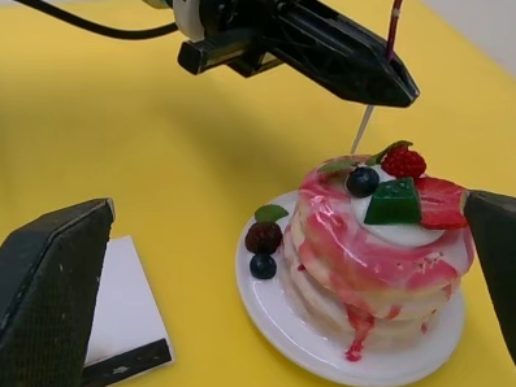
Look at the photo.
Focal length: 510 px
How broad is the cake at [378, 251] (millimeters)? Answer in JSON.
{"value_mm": 79}
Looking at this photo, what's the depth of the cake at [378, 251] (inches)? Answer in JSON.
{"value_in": 7.8}
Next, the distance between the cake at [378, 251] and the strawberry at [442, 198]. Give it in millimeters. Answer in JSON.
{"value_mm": 35}
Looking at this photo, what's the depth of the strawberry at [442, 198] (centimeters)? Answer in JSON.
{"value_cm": 20.6}
